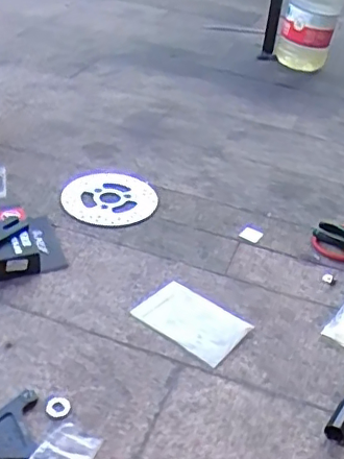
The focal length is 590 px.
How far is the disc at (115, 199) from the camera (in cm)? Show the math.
Edge pixels: (59, 199), (158, 199)
Physical span ≈ 17.9 cm
Span in the image = 158 - 59 = 99 px
Distance from the camera = focal length × physical span / span in the image = 590 × 17.9 / 99 = 106.7 cm
